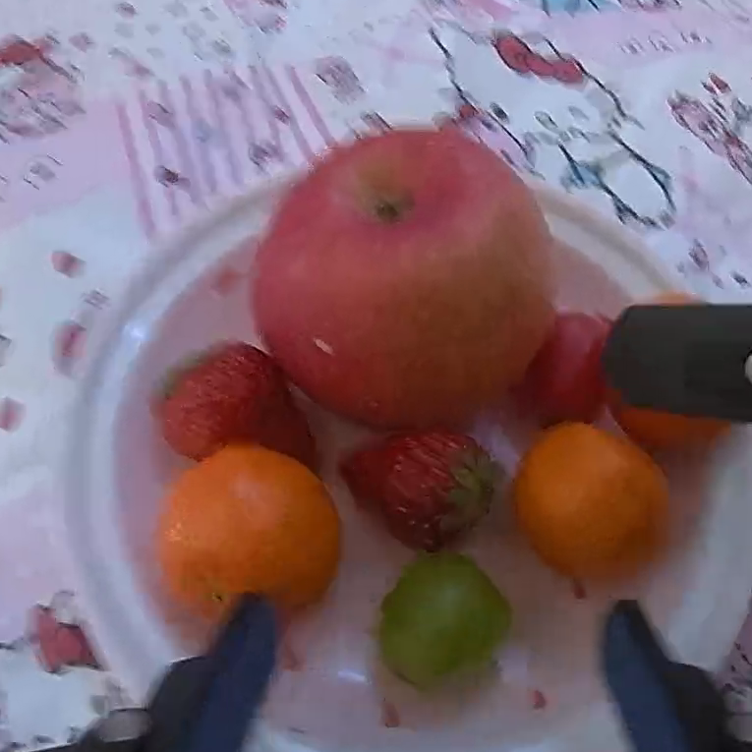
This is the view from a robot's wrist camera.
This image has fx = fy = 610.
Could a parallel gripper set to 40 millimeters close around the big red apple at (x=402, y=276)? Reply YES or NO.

NO

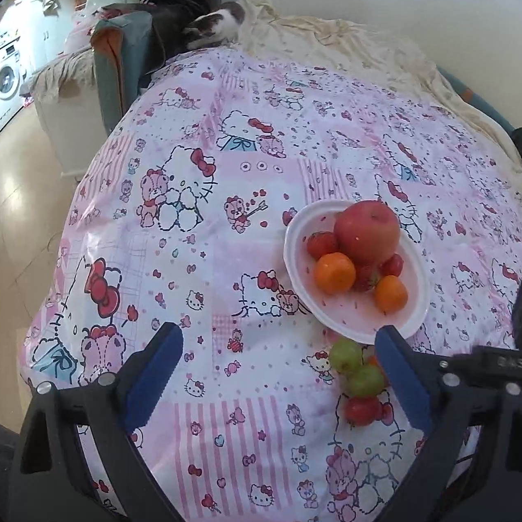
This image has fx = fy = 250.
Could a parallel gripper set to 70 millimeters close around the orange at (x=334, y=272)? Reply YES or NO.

YES

